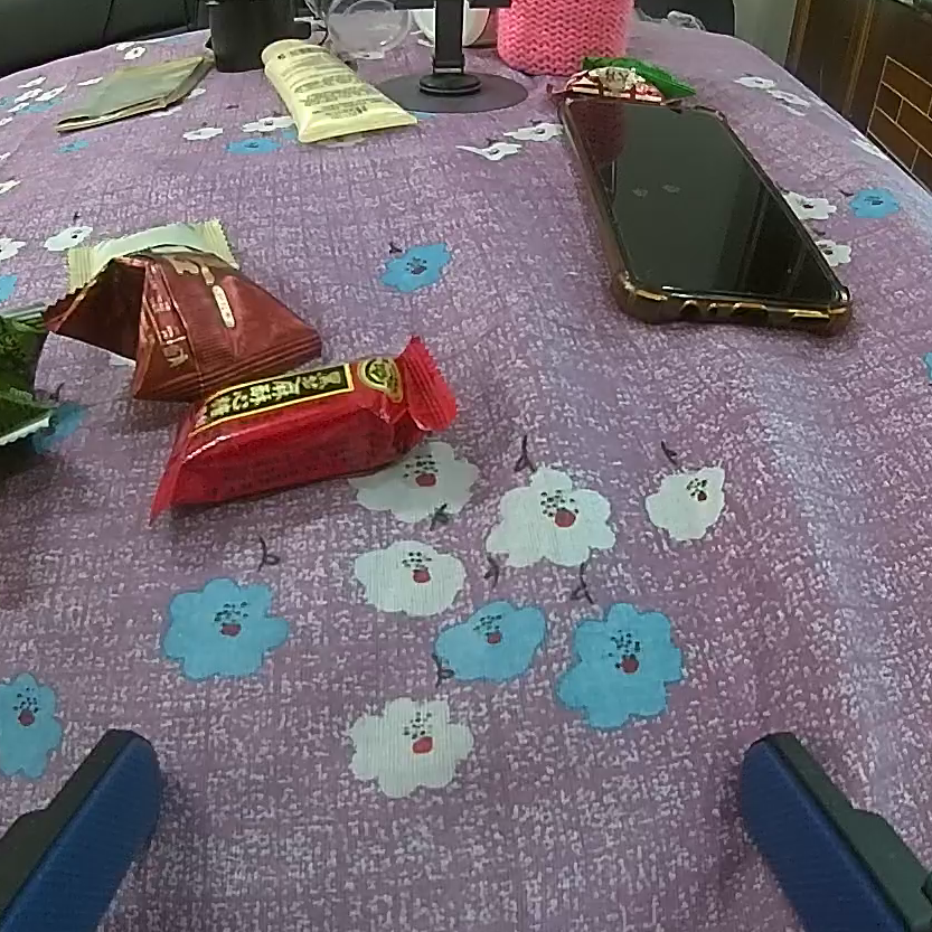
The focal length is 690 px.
### Were the wrist camera rolled upside down about its lens axis, would the green snack packet at pixel (664, 79) show up to the right or left of the pale packet at pixel (328, 100)?
left

### From the camera's view, to catch the pale packet at pixel (328, 100) before it topples sideways into the green snack packet at pixel (664, 79), put the support on its left or right side?
right

### Compared with the green snack packet at pixel (664, 79), does the red snack packet at pixel (346, 419) need the focus ring turned more toward infinity?
no

